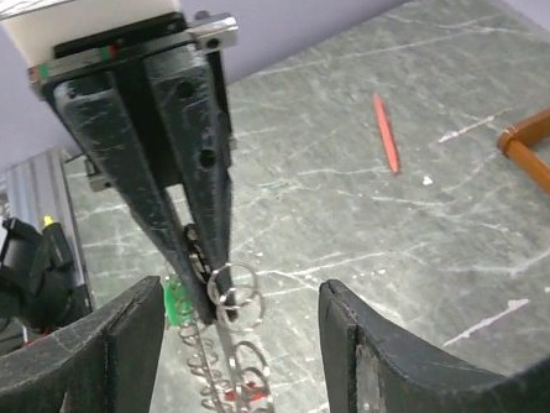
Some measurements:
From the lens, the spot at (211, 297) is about 22.2 centimeters away.
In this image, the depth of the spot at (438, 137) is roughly 63.4 centimeters.
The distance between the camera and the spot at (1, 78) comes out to 66.6 centimeters.
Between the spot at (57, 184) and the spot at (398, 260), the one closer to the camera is the spot at (398, 260).
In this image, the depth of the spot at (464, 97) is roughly 66.6 centimeters.
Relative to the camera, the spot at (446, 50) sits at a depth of 72.7 centimeters.
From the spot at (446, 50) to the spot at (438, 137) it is 17.4 centimeters.
